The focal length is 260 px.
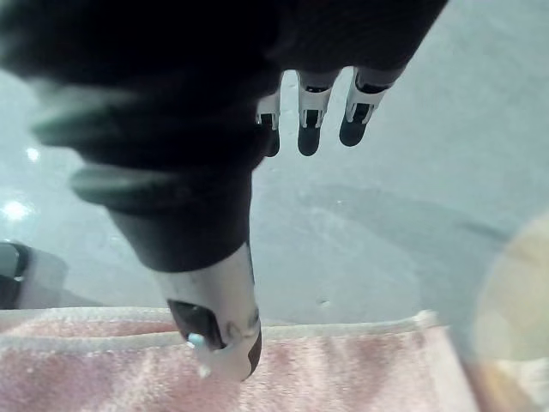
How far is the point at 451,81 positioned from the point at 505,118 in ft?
0.18

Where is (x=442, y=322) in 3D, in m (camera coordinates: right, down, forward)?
(0.120, 0.074, 0.179)

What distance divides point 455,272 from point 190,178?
207 millimetres

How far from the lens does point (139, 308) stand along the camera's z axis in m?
0.17

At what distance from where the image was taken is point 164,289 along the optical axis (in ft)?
0.24

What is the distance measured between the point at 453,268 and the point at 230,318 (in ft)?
0.60

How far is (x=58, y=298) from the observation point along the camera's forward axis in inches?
6.63

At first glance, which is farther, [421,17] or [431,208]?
[431,208]

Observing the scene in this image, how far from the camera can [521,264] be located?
19.1 centimetres

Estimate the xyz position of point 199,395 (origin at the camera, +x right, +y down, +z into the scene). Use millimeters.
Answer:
(-43, 112, 160)

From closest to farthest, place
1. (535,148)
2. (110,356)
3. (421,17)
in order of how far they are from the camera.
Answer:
(421,17) → (110,356) → (535,148)

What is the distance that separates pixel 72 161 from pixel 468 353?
31.3 centimetres

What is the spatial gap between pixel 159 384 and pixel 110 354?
1.45 inches

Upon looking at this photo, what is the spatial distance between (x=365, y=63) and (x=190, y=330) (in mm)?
96

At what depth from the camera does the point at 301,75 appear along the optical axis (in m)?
0.11

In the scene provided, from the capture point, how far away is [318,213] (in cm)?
19.1

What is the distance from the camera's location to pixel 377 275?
0.601ft

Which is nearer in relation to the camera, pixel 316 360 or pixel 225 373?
pixel 225 373

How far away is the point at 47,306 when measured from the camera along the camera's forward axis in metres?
0.17

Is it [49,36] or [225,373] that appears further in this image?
[225,373]

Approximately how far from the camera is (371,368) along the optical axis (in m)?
0.17

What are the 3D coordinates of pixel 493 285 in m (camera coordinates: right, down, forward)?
(0.163, 0.051, 0.186)

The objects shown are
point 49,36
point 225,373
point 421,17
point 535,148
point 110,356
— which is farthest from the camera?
point 535,148
